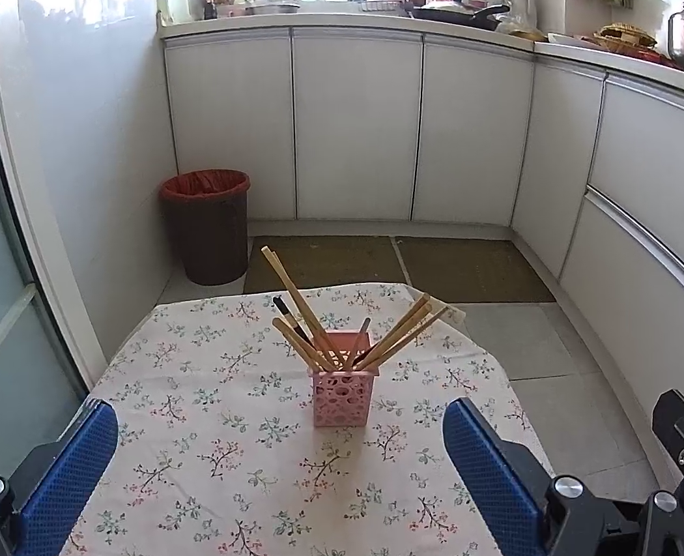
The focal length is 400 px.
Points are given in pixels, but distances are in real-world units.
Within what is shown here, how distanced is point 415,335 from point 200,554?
12.39 inches

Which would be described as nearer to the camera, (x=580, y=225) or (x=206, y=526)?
(x=206, y=526)

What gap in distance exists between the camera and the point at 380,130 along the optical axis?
4.032ft

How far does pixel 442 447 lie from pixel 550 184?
3.319ft

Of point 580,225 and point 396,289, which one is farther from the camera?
point 580,225

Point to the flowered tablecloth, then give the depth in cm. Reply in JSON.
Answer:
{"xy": [217, 549], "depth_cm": 32.9}

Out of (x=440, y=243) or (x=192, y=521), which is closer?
(x=192, y=521)

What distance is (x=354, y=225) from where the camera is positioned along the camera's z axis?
1.44 meters

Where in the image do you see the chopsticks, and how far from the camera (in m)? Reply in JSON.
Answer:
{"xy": [302, 307], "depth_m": 0.466}

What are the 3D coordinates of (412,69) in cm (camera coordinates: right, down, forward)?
(23.6, -64.4, 112.2)

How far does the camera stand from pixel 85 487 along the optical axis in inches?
2.99

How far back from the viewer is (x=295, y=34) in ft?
3.41

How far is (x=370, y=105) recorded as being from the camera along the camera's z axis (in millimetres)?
1181

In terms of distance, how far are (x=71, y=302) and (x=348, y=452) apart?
42.4 cm

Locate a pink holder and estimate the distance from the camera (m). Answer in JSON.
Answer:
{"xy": [341, 388], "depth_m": 0.445}

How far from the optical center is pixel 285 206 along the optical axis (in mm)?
1362

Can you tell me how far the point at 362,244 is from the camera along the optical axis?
1415mm

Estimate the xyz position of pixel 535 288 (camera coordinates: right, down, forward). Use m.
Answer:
(0.662, 0.029, 1.254)

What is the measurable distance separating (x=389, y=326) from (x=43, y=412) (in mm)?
534

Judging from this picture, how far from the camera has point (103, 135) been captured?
0.73 m
